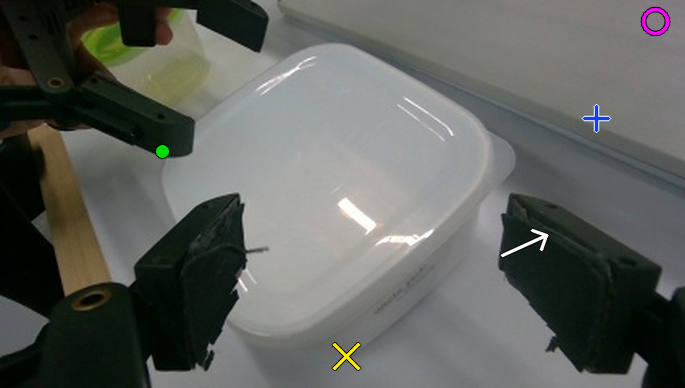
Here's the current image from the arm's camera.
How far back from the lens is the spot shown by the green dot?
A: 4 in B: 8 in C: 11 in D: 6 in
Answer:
D
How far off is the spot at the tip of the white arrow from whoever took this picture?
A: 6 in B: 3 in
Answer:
B
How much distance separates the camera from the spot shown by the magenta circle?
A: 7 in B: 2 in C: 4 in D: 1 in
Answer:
A
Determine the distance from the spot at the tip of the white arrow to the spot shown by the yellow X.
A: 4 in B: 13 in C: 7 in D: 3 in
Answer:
A
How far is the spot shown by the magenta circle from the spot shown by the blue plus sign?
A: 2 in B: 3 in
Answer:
B
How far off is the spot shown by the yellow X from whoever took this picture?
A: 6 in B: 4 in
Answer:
A
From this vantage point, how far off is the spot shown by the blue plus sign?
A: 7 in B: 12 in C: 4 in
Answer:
A
